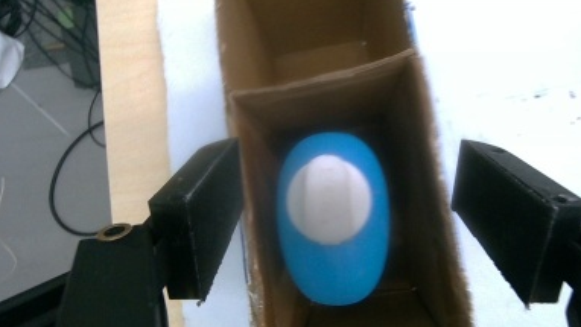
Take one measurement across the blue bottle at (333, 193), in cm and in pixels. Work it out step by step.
Real size ≈ 7.9 cm
Edges: (333, 133), (333, 304)
Size in pixels = 304 − 133 = 171 px
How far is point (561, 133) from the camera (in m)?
0.306
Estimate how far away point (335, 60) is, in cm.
33.2
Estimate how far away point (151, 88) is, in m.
0.376
